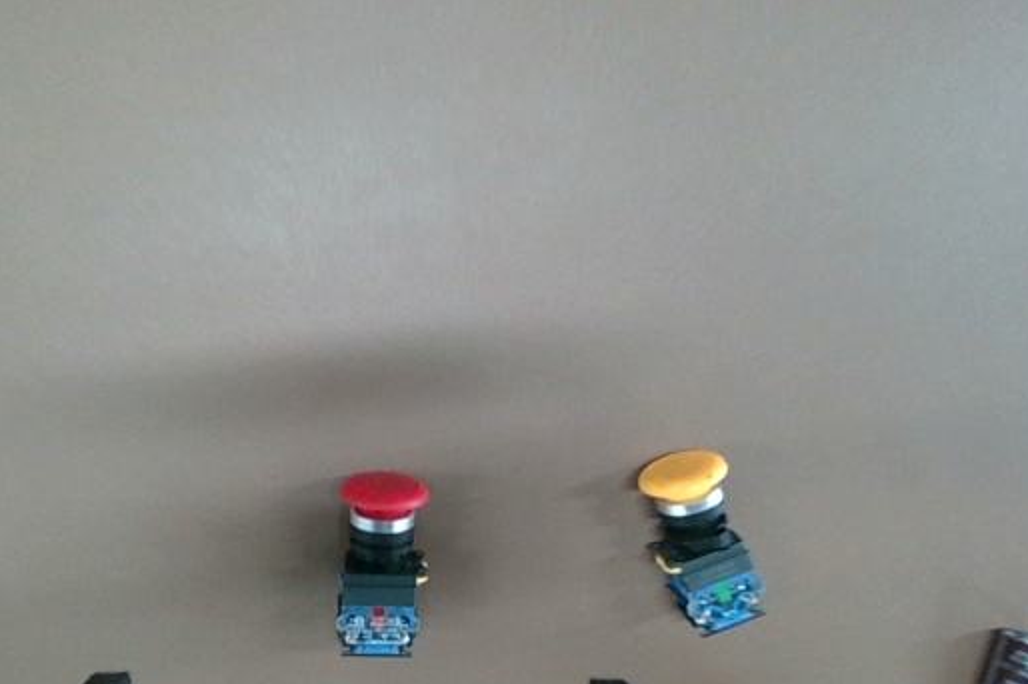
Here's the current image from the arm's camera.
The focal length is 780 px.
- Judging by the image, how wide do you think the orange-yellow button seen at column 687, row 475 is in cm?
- 3.7 cm
